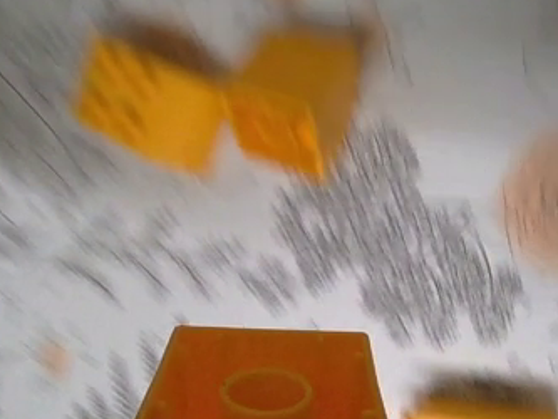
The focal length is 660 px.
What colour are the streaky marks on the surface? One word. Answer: Grey
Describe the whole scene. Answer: A blurry view looks down on a pale surface covered with grey streaky marks and a few peach-coloured patches. Yellow-orange block-like objects lie near the top and at the lower right. An orange piece with an oval outline, probably part of the gripper, sticks up from the bottom edge.
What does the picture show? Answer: It shows a blurred close view of yellow-orange block-like objects on a pale surface with grey markings.
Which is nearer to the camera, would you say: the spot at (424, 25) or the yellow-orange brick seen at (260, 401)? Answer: the yellow-orange brick seen at (260, 401)
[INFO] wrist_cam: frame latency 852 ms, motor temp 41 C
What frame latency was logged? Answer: The logged frame latency was 852 ms.
